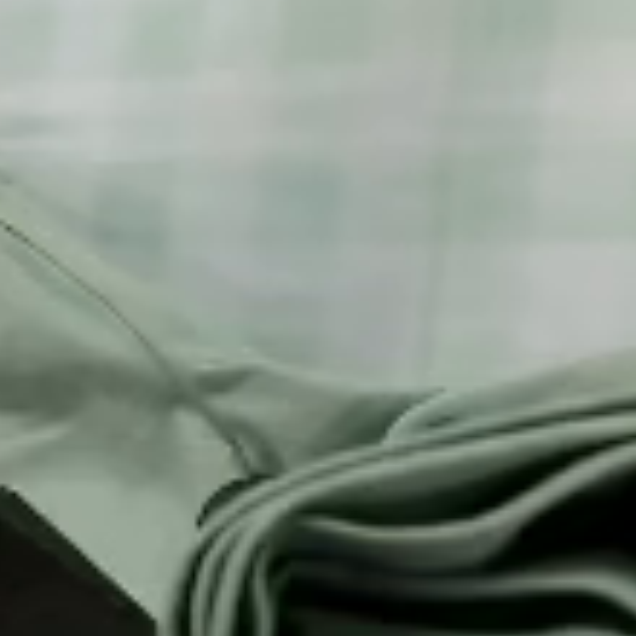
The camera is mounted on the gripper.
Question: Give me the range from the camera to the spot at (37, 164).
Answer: 23.7 in

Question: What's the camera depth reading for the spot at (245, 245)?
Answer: 21.7 in

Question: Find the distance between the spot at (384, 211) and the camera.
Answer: 20.9 in

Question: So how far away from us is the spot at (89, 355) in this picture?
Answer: 21.9 in

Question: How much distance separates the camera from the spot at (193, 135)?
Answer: 22.6 in

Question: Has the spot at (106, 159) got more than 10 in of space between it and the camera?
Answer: Yes

